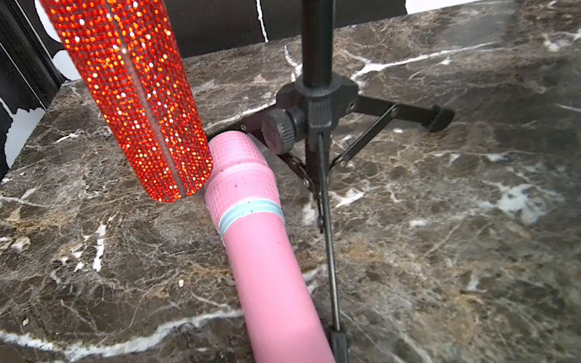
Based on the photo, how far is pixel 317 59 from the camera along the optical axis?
0.515 ft

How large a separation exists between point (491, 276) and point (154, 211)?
20.6cm

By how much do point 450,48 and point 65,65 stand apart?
44.2 centimetres

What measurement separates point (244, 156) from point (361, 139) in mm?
73

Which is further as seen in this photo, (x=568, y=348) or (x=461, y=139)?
(x=461, y=139)

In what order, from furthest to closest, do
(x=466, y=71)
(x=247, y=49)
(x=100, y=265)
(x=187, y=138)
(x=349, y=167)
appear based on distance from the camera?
(x=247, y=49) > (x=466, y=71) > (x=349, y=167) > (x=100, y=265) > (x=187, y=138)

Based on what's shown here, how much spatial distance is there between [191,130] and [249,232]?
0.185 feet

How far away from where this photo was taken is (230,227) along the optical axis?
169mm

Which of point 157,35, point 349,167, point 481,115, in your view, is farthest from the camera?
point 481,115

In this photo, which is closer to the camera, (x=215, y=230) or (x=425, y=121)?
(x=215, y=230)

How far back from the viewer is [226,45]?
0.408m

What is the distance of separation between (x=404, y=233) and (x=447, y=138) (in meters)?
0.085

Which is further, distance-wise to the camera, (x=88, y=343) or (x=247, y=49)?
(x=247, y=49)

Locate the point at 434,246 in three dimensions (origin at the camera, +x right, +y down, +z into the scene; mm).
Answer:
(77, 35, 197)

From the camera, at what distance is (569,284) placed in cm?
18.0

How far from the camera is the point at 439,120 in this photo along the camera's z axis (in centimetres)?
24.9

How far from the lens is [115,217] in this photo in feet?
0.728

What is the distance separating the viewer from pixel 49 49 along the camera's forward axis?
380mm

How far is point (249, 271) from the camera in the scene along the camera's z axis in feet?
0.498

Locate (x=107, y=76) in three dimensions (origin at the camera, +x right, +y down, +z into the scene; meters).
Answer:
(-0.064, -0.034, 0.105)

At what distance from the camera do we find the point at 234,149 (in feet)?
0.636

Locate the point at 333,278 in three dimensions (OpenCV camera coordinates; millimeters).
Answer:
(18, 42, 152)

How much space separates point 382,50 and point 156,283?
287mm
